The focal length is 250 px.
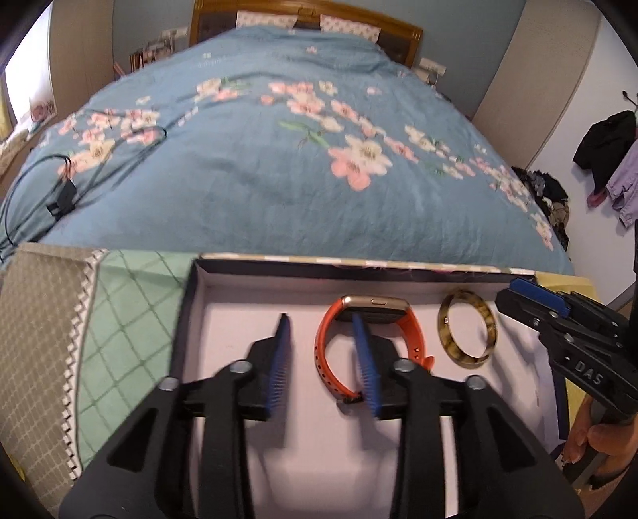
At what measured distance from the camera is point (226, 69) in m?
0.524

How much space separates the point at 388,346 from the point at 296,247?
0.686ft

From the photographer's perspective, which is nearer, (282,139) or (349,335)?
(349,335)

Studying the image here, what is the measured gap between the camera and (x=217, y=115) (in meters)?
0.345

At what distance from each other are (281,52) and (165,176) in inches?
35.89

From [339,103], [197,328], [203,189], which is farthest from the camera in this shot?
[339,103]

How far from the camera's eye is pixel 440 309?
0.541 ft

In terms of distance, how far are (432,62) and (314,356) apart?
2.366 meters

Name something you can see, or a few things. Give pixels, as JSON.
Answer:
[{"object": "black cable", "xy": [60, 192]}]

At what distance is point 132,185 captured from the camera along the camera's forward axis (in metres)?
0.256

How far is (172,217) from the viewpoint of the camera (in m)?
0.245

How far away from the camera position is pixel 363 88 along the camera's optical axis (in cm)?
75.6

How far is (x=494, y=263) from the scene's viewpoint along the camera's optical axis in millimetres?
362

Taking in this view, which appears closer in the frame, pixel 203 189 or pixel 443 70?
pixel 203 189

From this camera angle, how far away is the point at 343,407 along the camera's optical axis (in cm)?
12.1

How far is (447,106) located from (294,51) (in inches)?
30.76

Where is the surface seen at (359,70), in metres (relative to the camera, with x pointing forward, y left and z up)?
(0.986, -0.194, 0.961)

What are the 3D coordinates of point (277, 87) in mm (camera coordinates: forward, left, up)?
(457, 100, 388)
